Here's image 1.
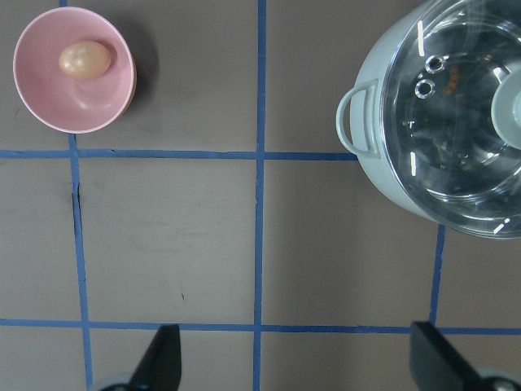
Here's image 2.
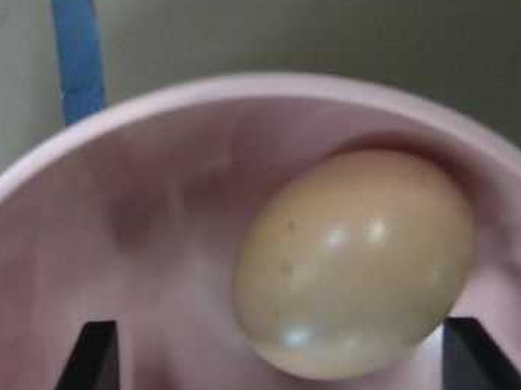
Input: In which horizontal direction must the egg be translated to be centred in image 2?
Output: Left.
